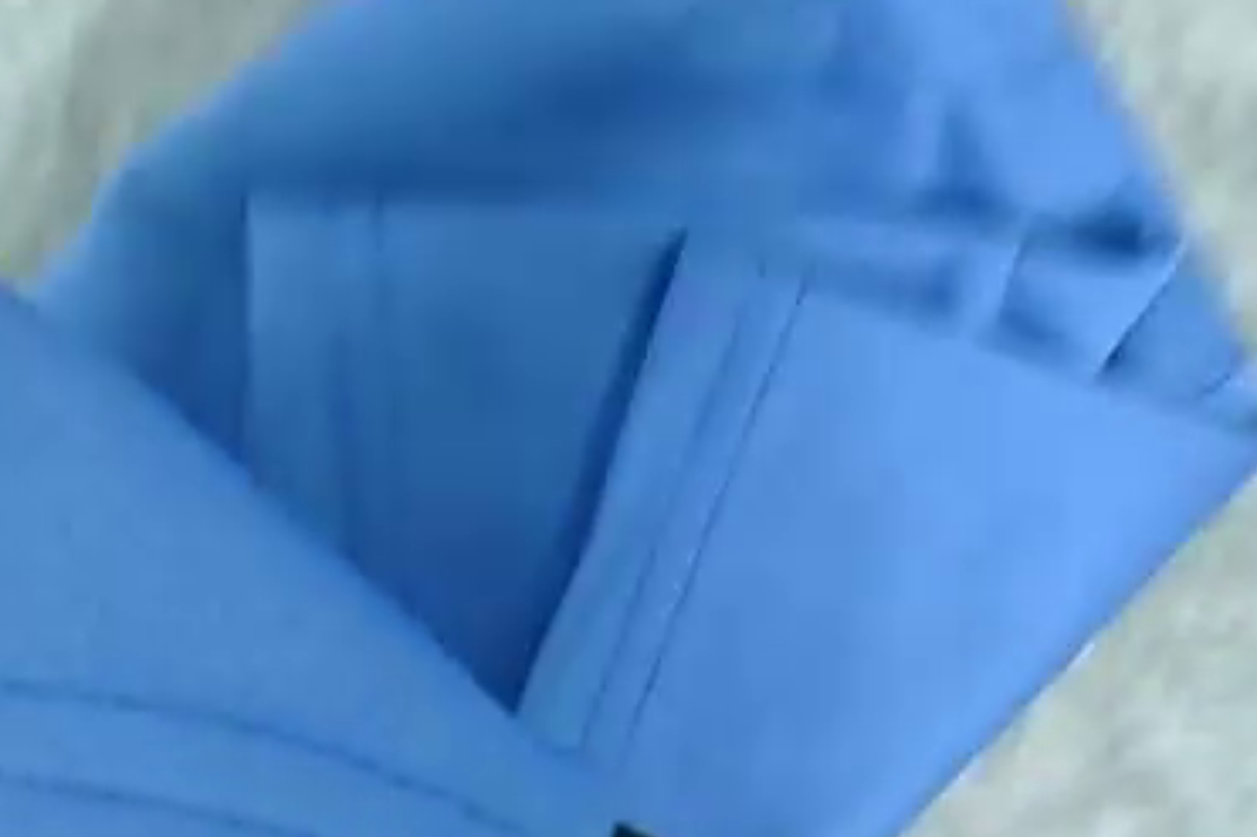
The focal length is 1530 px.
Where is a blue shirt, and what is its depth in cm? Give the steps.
Position in the image: (669, 435)
Opposite edges: (107, 190), (923, 803)
Span in pixels = sqrt((923 - 107)**2 + (803 - 190)**2) = 1021 px
Actual span ~ 13.5 cm
Depth = focal length * actual span / span in pixels = 1530 * 13.5 / 1021 = 20.2 cm
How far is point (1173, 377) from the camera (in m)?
0.199
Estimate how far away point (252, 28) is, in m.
0.207
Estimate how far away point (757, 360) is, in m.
0.195
